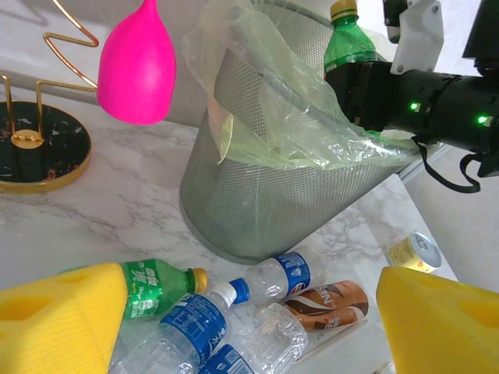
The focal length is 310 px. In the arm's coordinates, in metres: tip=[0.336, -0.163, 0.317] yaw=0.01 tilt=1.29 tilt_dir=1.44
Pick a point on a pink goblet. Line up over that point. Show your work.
Pink goblet: at (136, 66)
Where the gripper would land: below the picture
Gap right in the picture ≈ -0.082 m
Gap up in the picture ≈ 0.243 m
Picture right, in the arm's axes = (cos(yaw), sin(yaw)) = (cos(0.01), sin(0.01)) = (1.000, 0.010)
Picture up, in the arm's axes = (-sin(yaw), cos(yaw)) = (-0.010, 1.000)
Move = gap right * picture right + gap up * picture up = -0.082 * (1.000, 0.010) + 0.243 * (-0.010, 1.000) = (-0.084, 0.242) m
Target = tip + move = (0.336, -0.163) + (-0.084, 0.242) = (0.252, 0.079) m
Distance to move = sqrt((-0.084)^2 + 0.242^2) = 0.256 m
Lined up before moving (within 0.02 m)? 0.256 >= 0.02, so no
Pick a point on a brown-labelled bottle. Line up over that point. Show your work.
Brown-labelled bottle: at (327, 300)
Where the gripper would land: below the picture
Gap right in the picture ≈ 0.232 m
Gap up in the picture ≈ 0.125 m
Picture right, in the arm's axes = (cos(yaw), sin(yaw)) = (cos(0.01), sin(0.01)) = (1.000, 0.010)
Picture up, in the arm's axes = (-sin(yaw), cos(yaw)) = (-0.010, 1.000)
Move = gap right * picture right + gap up * picture up = 0.232 * (1.000, 0.010) + 0.125 * (-0.010, 1.000) = (0.231, 0.127) m
Target = tip + move = (0.336, -0.163) + (0.231, 0.127) = (0.567, -0.036) m
Distance to move = sqrt(0.231^2 + 0.127^2) = 0.264 m
Lined up before moving (within 0.02 m)? 0.264 >= 0.02, so no
